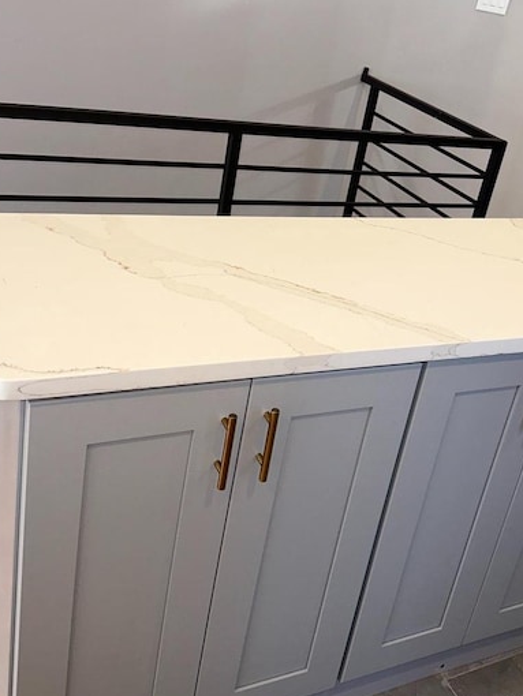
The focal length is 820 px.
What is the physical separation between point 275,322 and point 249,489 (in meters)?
0.27

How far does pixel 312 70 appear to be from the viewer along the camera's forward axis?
3264 millimetres

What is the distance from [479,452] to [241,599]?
0.52 m

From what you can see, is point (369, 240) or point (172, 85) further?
point (172, 85)

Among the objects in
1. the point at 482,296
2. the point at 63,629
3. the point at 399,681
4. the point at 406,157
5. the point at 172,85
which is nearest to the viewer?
the point at 63,629

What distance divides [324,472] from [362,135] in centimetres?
151

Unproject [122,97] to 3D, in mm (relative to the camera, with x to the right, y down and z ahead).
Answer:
(-510, -922, 2993)

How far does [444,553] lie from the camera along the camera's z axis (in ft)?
5.44

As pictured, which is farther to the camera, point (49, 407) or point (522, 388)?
point (522, 388)

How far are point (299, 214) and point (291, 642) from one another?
234 centimetres

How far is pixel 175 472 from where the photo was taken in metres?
1.26

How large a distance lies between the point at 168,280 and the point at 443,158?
2.72 metres

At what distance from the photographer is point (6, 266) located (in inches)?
52.6

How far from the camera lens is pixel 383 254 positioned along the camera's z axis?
1.67 metres

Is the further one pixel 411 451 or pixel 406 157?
pixel 406 157

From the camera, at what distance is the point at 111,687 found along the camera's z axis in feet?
4.68

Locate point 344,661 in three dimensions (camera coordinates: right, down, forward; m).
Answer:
(0.17, 0.63, 1.69)

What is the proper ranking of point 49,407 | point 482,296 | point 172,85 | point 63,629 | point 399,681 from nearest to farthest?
point 49,407 < point 63,629 < point 482,296 < point 399,681 < point 172,85

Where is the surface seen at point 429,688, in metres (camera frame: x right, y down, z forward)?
(0.39, 0.78, 1.90)

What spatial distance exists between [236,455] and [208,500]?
0.09m

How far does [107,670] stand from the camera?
4.60 feet

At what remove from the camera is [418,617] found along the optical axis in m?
1.73

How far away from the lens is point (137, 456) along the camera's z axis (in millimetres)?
1214
